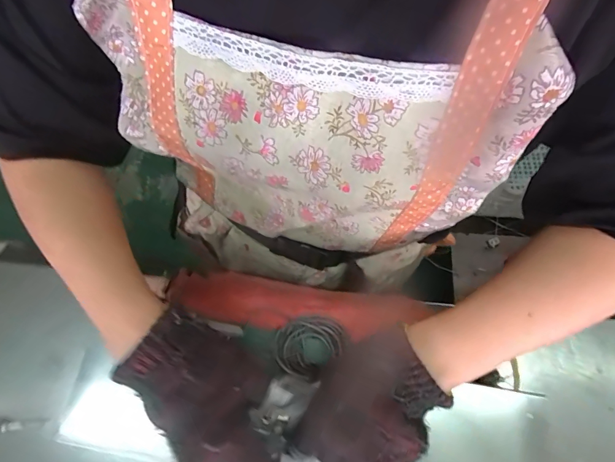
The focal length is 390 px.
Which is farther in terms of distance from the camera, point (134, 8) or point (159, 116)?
point (159, 116)

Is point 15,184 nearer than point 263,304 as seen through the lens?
Yes

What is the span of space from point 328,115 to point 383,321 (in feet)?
0.908

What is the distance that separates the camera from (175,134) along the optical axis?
10.75 inches

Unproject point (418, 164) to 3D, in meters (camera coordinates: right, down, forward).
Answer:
(0.068, -0.041, 0.241)

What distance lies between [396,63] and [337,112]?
0.147ft

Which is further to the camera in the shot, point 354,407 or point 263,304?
point 263,304

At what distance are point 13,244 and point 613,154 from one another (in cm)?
91.4

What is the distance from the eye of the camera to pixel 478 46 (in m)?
0.193

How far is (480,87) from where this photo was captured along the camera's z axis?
0.669 feet

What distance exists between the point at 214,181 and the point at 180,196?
0.623ft

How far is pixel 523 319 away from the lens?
300 millimetres

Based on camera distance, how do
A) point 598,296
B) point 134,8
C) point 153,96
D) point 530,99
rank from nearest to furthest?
1. point 530,99
2. point 134,8
3. point 153,96
4. point 598,296

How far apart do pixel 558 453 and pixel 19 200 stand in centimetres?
83.2

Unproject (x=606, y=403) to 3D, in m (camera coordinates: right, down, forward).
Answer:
(0.480, 0.277, 0.631)

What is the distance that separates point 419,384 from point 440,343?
3.6 centimetres

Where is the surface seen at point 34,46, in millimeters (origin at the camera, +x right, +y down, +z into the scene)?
(-179, -121, 258)

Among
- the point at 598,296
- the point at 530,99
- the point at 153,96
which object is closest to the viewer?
the point at 530,99

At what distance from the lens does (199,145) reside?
0.270 meters

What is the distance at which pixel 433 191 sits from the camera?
0.263m

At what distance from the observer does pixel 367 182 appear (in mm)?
254

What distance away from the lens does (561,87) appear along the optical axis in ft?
0.617

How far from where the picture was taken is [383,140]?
23.3 centimetres
